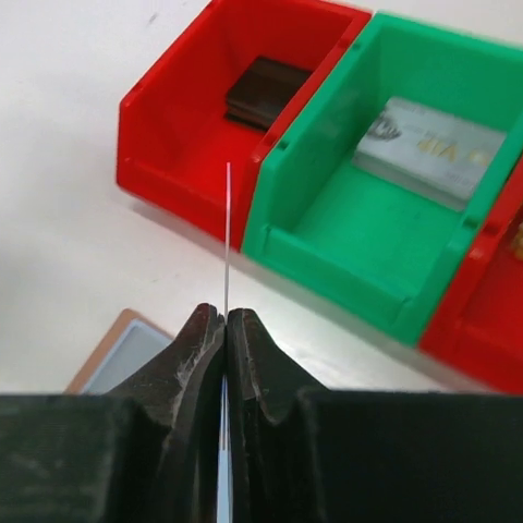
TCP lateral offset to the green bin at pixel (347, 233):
82 mm to the right
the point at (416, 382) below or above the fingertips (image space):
below
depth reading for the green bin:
328 mm
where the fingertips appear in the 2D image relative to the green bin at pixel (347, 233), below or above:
below
